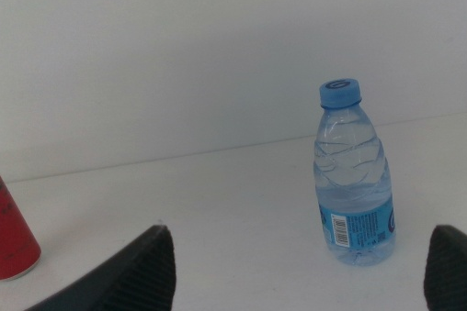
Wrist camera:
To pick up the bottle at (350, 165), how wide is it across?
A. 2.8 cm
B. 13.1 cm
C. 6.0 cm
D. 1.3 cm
C
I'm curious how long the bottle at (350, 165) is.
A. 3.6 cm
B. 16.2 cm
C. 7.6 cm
B
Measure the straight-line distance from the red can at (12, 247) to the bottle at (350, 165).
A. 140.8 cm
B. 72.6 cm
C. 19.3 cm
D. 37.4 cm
D
